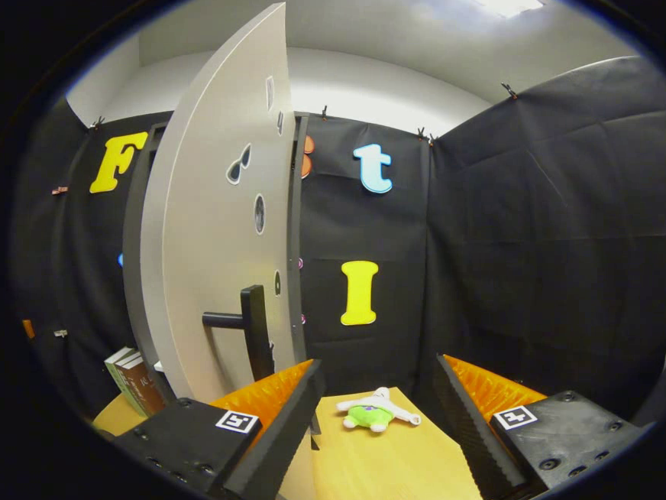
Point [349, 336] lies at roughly 48.7 cm from the camera.
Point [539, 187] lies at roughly 26.5 cm from the camera.
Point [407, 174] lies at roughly 55.6 cm from the camera.
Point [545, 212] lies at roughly 25.8 cm from the camera.
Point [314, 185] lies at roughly 48.6 cm from the camera.
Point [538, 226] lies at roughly 27.3 cm from the camera.
